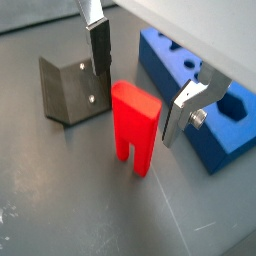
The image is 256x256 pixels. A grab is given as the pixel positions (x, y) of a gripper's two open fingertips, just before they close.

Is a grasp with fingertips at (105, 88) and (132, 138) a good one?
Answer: No

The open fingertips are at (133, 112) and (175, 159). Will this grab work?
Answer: No

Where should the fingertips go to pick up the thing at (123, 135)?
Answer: [[98, 108], [168, 152]]

